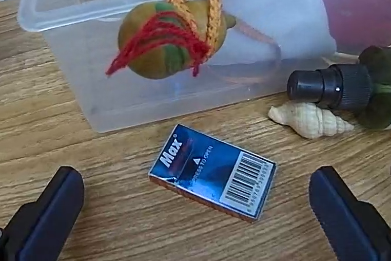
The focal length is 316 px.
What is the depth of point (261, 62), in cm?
13.3
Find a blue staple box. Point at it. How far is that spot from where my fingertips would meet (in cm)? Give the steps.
Where the fingertips would meet: pixel (195, 167), depth ≈ 13.1 cm
Blue staple box: pixel (212, 179), depth ≈ 12.2 cm
Ahead = object depth − fingertip depth = 12.2 − 13.1 = -0.9 cm
Right of the fingertips ≈ 0.7 cm
Down from the fingertips ≈ 0.3 cm
Straight-line distance = √(ahead² + right² + down²) = √((-0.9)² + 0.7² + 0.3²) = 1.2 cm
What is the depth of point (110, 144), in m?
0.137
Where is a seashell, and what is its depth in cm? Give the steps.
Position in the image: (310, 119)
Opposite edges: (304, 138), (317, 107)
Size in the image = √((317 − 304)² + (138 − 107)²) = 34 px
Physical size ≈ 1.5 cm
Depth = focal length × physical size ÷ size in the image = 316 × 1.5 ÷ 34 = 13.9 cm
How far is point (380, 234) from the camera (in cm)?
6.7
